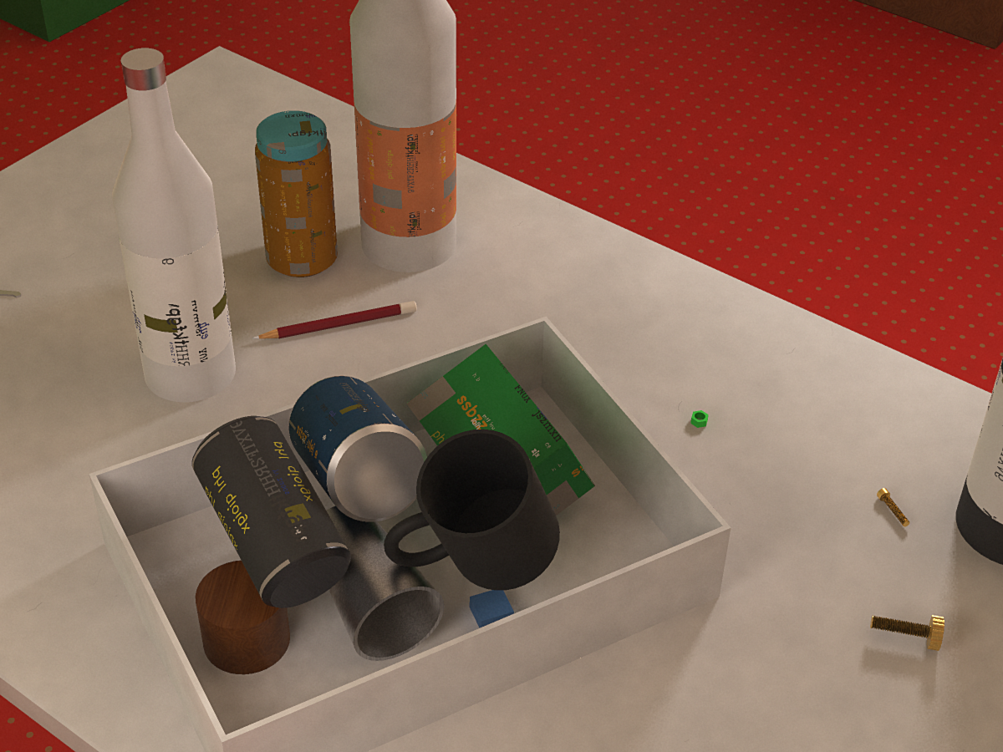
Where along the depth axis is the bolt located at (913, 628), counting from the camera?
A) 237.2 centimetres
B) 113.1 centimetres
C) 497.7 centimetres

B)

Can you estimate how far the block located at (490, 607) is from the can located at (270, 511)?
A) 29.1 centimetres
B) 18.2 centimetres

B)

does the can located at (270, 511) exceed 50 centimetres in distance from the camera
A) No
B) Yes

B)

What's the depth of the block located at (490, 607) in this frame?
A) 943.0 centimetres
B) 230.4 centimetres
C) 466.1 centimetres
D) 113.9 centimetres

D)

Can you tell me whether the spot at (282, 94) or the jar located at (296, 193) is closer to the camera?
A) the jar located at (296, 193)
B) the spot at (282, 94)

A)

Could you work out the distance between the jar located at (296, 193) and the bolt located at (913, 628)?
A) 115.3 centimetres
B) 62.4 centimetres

B)

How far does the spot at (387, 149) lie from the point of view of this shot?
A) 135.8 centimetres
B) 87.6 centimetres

A)

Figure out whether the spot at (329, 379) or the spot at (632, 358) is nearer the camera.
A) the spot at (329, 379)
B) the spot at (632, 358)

A)

